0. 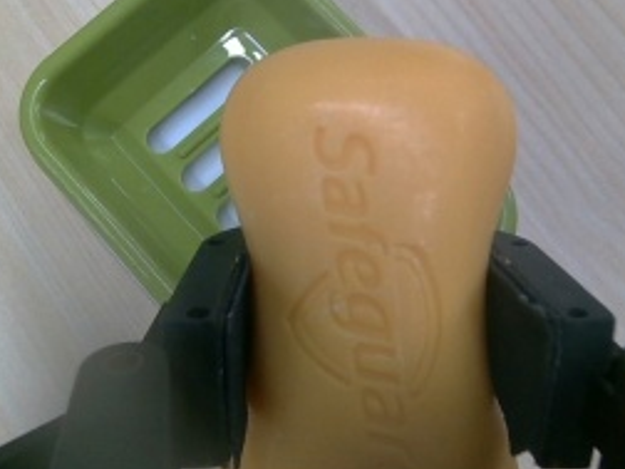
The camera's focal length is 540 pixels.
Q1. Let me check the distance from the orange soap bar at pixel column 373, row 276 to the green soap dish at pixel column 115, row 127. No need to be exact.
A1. 129 millimetres

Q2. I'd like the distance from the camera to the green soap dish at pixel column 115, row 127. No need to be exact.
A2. 174 millimetres

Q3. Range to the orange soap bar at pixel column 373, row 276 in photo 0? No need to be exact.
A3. 76 millimetres

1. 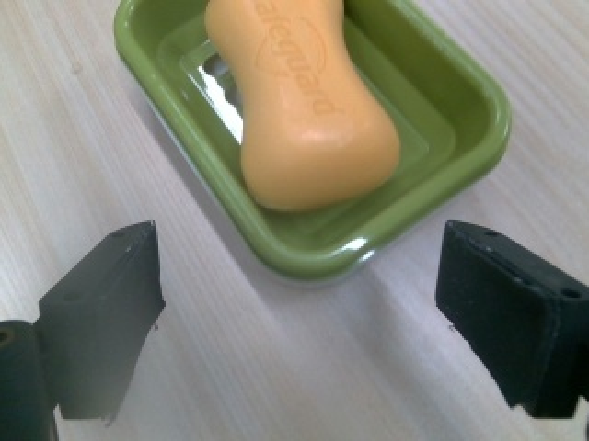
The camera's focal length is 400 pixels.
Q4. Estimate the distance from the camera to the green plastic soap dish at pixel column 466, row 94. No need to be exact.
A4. 136 millimetres

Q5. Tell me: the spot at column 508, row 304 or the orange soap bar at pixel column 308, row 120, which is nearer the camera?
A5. the spot at column 508, row 304

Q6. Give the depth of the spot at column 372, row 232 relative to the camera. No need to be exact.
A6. 119 millimetres

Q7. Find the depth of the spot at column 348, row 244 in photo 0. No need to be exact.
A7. 76 millimetres

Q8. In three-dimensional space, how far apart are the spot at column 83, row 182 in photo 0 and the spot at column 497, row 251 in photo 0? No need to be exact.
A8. 112 millimetres

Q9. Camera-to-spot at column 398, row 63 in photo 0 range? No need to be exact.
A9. 78 millimetres

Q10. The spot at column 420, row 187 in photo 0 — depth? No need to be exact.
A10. 75 millimetres

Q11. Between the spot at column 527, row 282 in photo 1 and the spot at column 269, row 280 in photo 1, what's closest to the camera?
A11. the spot at column 527, row 282 in photo 1

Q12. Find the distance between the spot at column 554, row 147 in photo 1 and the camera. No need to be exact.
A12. 161 millimetres

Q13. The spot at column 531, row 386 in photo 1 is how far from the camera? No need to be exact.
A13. 73 millimetres

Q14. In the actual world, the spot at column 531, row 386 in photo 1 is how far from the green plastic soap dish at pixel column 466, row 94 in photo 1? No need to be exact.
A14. 96 millimetres

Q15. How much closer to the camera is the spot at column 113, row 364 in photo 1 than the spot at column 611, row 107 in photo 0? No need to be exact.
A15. 113 millimetres

